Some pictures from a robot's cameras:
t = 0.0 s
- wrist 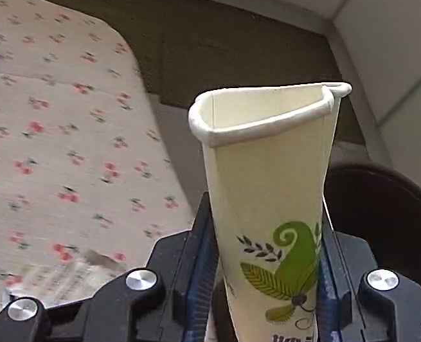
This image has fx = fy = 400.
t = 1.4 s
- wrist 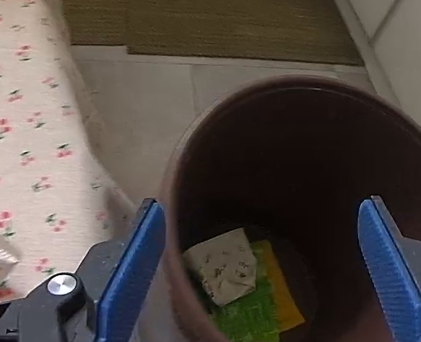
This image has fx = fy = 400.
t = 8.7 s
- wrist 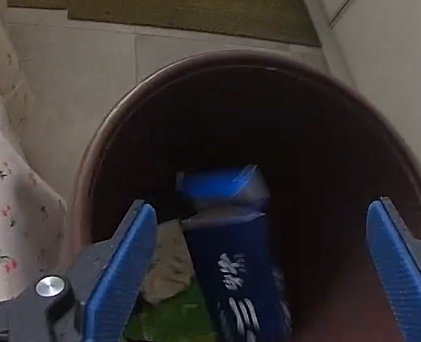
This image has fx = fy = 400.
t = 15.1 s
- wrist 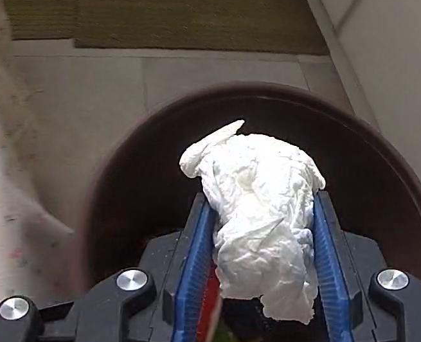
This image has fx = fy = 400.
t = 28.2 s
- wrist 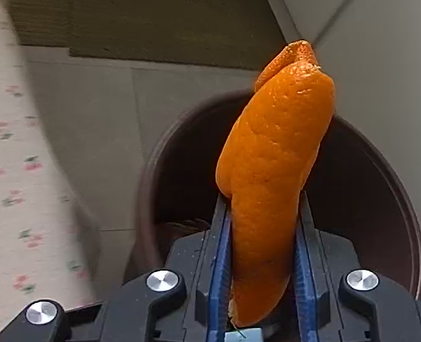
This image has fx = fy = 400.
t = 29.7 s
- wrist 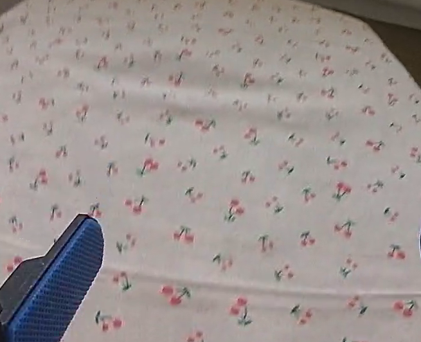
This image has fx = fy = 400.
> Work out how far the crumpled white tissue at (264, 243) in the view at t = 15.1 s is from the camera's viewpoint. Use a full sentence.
The crumpled white tissue at (264, 243) in the view at t = 15.1 s has a depth from the camera of 104mm.
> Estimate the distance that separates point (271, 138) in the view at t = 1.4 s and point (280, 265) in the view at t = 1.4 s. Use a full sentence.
The estimated distance from point (280, 265) in the view at t = 1.4 s to point (271, 138) in the view at t = 1.4 s is 231mm.
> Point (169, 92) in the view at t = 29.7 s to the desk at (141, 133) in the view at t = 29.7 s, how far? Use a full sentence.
The estimated distance from the desk at (141, 133) in the view at t = 29.7 s to point (169, 92) in the view at t = 29.7 s is 57mm.
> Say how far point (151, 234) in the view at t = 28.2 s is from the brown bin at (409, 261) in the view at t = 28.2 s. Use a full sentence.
The brown bin at (409, 261) in the view at t = 28.2 s lies at a distance from point (151, 234) in the view at t = 28.2 s of about 231mm.
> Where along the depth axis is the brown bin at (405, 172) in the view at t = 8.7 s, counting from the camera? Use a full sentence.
The picture puts the brown bin at (405, 172) in the view at t = 8.7 s at a depth of 281mm.
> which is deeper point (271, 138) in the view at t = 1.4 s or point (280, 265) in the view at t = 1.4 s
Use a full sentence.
Given point (271, 138) in the view at t = 1.4 s and point (280, 265) in the view at t = 1.4 s, the farther one from the lens is point (280, 265) in the view at t = 1.4 s.
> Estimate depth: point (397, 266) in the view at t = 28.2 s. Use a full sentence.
Measured from the camera, point (397, 266) in the view at t = 28.2 s is 333mm away.
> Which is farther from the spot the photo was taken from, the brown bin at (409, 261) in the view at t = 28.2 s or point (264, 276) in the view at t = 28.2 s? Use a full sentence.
Of the brown bin at (409, 261) in the view at t = 28.2 s and point (264, 276) in the view at t = 28.2 s, the one with the larger depth is the brown bin at (409, 261) in the view at t = 28.2 s.
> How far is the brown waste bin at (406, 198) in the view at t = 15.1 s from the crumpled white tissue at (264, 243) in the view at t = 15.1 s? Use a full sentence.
Measured point to point, the brown waste bin at (406, 198) in the view at t = 15.1 s and the crumpled white tissue at (264, 243) in the view at t = 15.1 s are 222mm apart.
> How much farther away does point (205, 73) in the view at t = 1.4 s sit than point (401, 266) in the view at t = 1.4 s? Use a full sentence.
The depth of point (205, 73) in the view at t = 1.4 s minus the depth of point (401, 266) in the view at t = 1.4 s comes out to 594mm.
